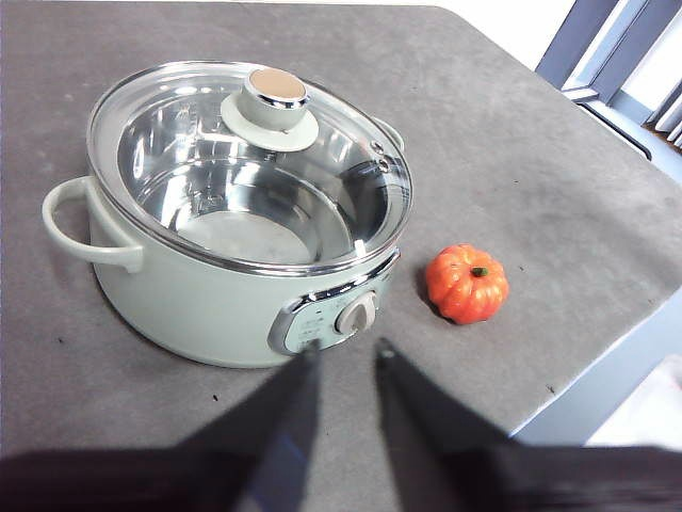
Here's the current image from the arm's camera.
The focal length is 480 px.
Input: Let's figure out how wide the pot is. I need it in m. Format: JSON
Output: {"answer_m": 0.236}
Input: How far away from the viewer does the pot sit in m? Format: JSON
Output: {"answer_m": 0.317}
